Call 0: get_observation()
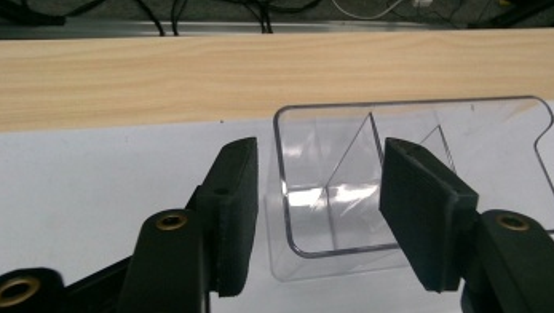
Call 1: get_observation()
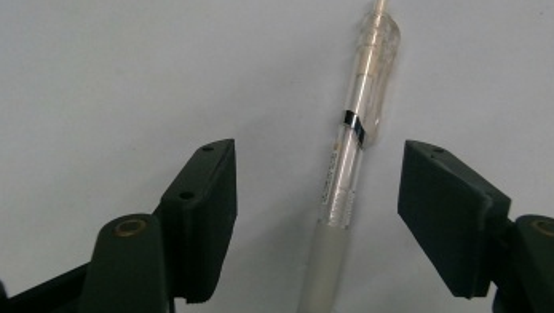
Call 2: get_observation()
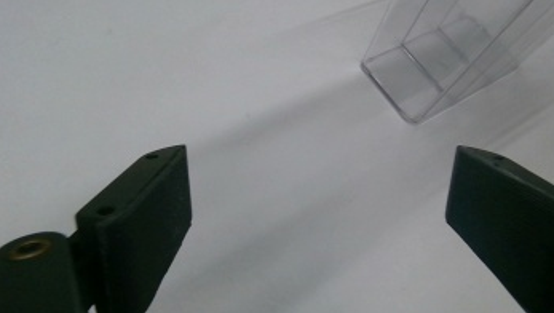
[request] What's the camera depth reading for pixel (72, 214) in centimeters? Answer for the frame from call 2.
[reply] 17.1 cm
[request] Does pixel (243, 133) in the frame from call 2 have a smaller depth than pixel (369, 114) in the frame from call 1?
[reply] no
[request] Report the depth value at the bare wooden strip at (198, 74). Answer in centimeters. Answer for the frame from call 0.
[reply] 28.9 cm
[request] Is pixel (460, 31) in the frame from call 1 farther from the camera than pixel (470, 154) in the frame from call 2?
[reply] yes
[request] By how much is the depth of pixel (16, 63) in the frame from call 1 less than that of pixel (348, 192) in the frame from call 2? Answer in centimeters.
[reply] 3.6 cm
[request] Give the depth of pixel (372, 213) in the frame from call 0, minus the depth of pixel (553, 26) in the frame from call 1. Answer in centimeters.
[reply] 9.5 cm
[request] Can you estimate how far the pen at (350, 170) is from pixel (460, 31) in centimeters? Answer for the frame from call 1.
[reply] 7.6 cm
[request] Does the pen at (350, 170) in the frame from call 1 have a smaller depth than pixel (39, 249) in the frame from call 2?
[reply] no
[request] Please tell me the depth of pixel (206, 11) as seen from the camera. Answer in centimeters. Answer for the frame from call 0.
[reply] 108.2 cm
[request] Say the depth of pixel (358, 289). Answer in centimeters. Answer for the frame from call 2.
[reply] 17.3 cm
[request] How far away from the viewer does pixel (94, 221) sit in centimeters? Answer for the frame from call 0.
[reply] 21.6 cm
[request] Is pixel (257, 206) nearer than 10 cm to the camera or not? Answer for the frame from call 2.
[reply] no
